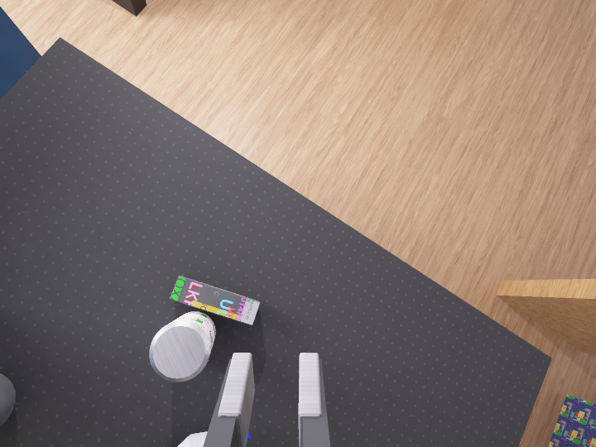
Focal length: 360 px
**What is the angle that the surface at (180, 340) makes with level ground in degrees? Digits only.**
0

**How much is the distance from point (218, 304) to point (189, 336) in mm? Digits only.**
99

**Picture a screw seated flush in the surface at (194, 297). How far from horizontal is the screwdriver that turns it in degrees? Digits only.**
90

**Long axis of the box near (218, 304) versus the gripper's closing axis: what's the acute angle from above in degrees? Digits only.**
18

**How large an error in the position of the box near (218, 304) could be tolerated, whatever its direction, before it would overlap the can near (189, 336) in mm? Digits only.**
6

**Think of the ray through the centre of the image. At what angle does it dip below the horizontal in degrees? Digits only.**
76

